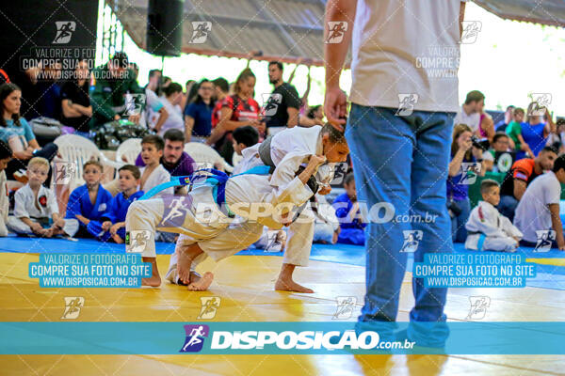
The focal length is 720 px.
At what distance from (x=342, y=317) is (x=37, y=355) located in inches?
53.3

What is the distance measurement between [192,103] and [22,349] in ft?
19.7

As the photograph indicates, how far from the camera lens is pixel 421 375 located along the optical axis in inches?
82.4

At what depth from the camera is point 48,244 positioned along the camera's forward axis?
574 cm

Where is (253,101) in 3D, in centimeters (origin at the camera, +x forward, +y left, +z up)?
(802, 32, 97)

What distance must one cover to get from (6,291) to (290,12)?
36.9 feet

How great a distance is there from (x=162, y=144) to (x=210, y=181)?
2.47m

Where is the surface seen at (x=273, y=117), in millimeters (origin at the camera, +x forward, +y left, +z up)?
(7742, 96, 754)

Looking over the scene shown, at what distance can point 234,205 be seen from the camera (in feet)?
12.7

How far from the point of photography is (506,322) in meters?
3.12

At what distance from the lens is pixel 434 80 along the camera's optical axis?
8.24 ft

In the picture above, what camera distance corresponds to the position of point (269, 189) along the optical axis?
3857 millimetres

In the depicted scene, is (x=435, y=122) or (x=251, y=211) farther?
(x=251, y=211)

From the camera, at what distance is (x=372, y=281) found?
244 centimetres

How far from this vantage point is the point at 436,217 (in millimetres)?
2520

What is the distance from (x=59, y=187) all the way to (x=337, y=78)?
15.6 feet

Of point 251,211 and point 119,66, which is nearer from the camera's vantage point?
point 251,211

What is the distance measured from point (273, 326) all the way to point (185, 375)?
792 millimetres

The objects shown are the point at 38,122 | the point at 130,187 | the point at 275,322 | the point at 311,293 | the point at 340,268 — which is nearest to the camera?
the point at 275,322

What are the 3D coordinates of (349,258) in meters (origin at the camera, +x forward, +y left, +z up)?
(6.05, -0.57, -0.60)

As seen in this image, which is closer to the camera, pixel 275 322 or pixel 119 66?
pixel 275 322

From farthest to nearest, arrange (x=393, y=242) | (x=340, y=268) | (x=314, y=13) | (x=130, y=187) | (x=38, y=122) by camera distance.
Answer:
(x=314, y=13)
(x=38, y=122)
(x=130, y=187)
(x=340, y=268)
(x=393, y=242)

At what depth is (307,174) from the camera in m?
3.58
